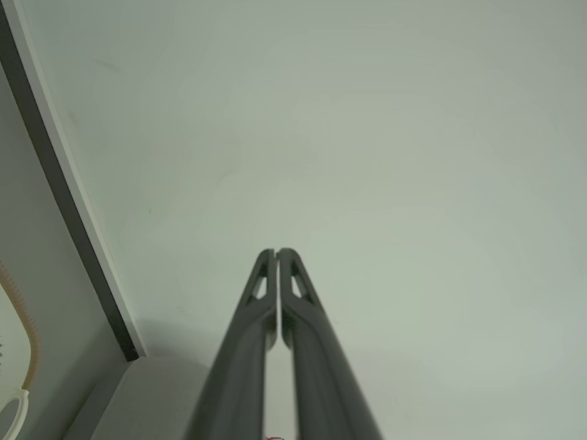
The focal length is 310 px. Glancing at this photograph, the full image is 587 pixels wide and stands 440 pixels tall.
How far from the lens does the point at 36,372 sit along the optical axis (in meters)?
0.363

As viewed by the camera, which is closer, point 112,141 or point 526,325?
point 112,141

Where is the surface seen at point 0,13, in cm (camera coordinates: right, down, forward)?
(-48.3, -34.5, 45.5)

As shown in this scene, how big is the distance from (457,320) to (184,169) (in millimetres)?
737

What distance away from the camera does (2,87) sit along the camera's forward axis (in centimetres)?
49.2

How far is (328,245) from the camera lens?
678mm

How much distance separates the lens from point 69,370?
24.28 inches

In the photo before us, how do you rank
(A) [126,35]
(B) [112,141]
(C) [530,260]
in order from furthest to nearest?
1. (C) [530,260]
2. (B) [112,141]
3. (A) [126,35]

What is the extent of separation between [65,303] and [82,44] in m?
0.519

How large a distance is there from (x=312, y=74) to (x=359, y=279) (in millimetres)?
448

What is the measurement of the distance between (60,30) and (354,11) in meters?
0.485

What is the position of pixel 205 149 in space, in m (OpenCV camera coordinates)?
(-0.169, -0.135, 0.577)

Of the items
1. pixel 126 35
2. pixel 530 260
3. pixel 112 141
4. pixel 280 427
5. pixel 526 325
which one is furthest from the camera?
pixel 280 427

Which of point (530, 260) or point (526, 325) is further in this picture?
point (526, 325)

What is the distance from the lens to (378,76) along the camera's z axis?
20.96 inches

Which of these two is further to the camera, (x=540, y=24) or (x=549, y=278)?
(x=549, y=278)

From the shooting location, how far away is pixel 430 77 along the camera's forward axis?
53.5 cm

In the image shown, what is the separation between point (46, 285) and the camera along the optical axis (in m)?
0.570

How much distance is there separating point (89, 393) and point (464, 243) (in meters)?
0.936

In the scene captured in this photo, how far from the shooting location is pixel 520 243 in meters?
0.680

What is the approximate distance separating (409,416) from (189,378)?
72.5cm

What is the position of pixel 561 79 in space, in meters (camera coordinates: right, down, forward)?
(0.452, -0.237, 0.538)

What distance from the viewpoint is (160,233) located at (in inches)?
25.92
